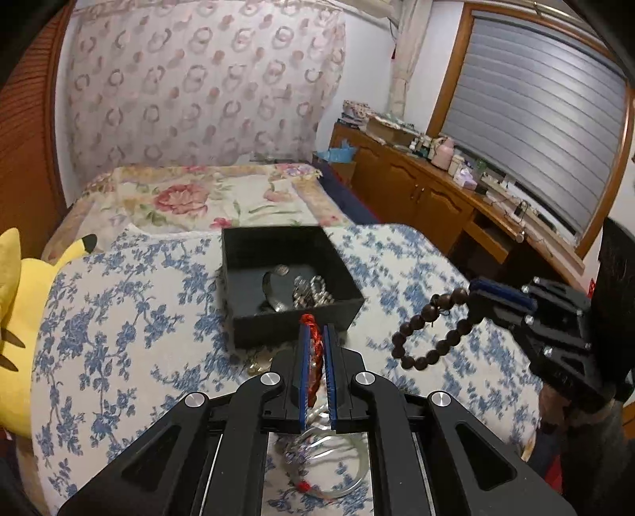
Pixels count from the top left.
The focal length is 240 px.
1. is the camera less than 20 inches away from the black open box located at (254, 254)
yes
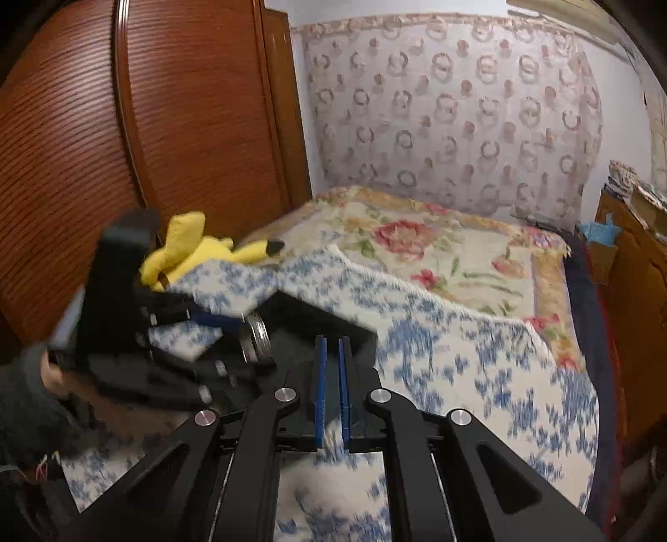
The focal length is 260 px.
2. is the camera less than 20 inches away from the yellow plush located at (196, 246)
no
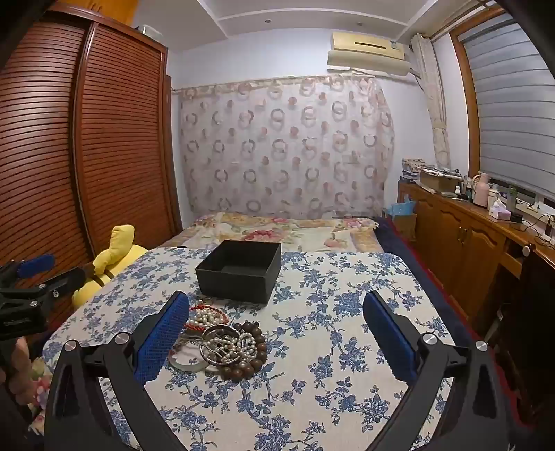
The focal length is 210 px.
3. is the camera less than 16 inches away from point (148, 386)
yes
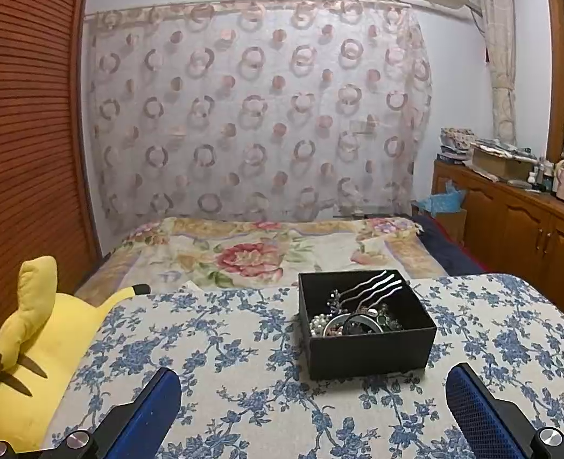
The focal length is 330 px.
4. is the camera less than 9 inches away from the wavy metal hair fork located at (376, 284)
no
